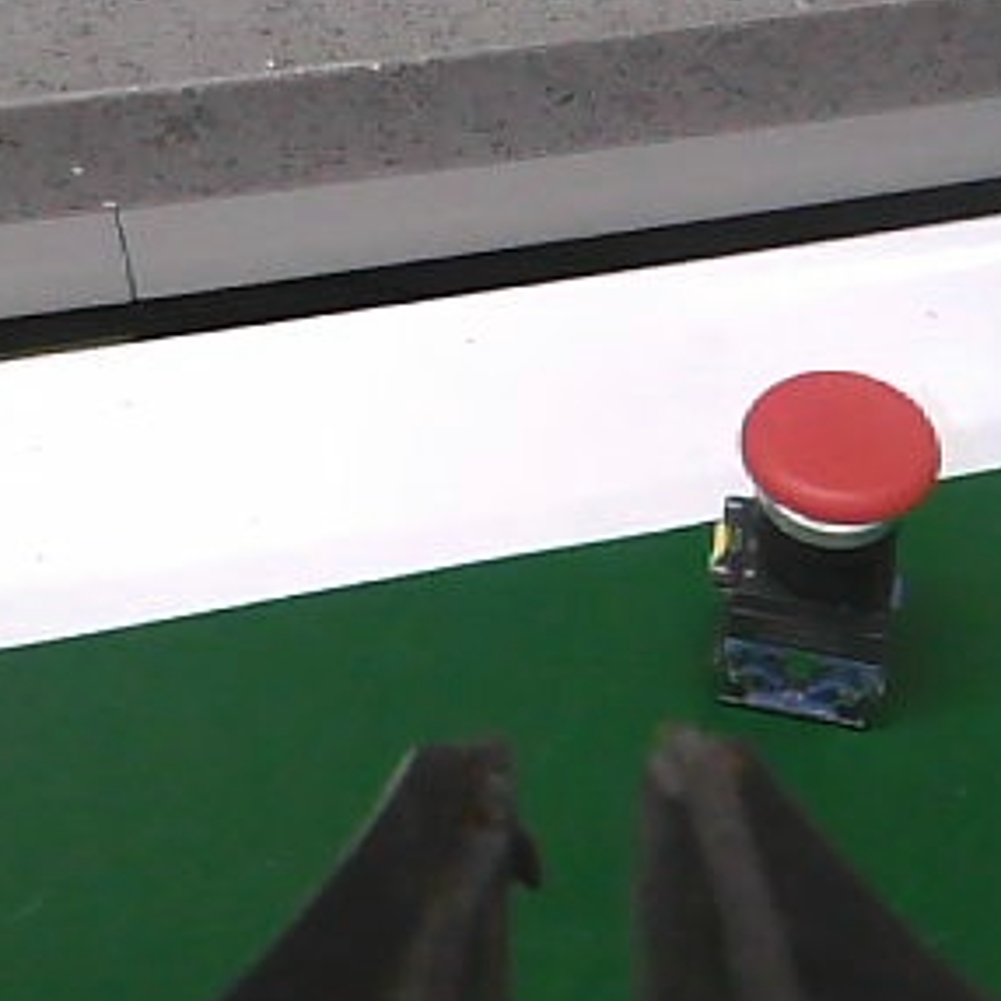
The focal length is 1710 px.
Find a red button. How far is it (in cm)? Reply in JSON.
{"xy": [841, 449], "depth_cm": 32.6}
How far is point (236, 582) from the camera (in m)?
0.477
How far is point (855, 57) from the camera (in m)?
0.522
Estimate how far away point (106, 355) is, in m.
0.536
